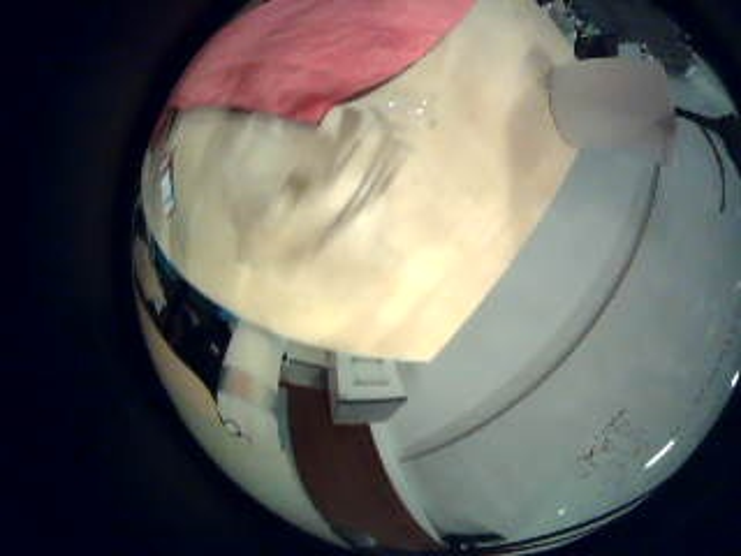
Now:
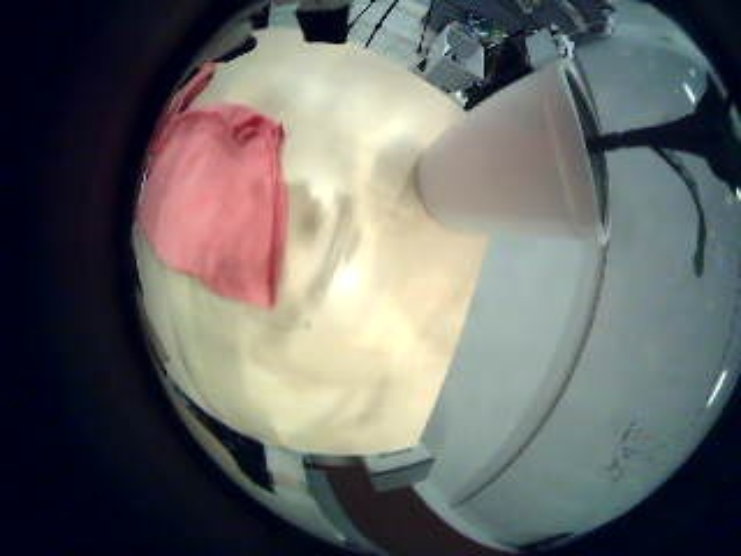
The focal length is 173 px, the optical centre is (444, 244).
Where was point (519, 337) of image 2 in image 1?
[542, 290]
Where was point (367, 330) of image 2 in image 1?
[480, 167]
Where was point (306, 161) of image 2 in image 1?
[484, 19]
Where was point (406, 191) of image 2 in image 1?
[541, 81]
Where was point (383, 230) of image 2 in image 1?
[522, 93]
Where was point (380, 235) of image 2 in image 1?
[520, 95]
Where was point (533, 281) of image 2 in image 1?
[570, 242]
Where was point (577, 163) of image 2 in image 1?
moved
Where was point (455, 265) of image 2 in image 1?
[553, 160]
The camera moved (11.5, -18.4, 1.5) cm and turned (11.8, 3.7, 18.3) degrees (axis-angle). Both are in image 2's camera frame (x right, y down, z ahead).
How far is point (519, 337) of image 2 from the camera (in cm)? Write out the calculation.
Match in image 1: (542, 290)
Lens distortion: too large to triangulate
Depth by eye ≈ 61.0 cm
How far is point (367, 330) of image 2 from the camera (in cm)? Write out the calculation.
Match in image 1: (480, 167)
Lens distortion: too large to triangulate
Depth by eye ≈ 21.7 cm
